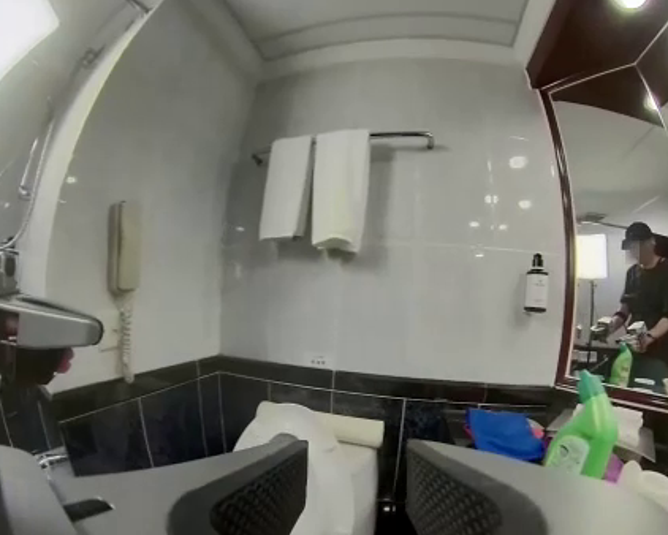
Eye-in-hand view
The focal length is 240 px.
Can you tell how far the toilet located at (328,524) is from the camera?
Maybe 13.8in.
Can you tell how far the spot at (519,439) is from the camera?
Maybe 12.7in.
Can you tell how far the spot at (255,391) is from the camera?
Maybe 29.9in.
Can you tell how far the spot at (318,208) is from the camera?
Maybe 27.5in.
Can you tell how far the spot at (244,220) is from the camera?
Maybe 34.8in.
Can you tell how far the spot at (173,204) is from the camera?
Maybe 26.8in.
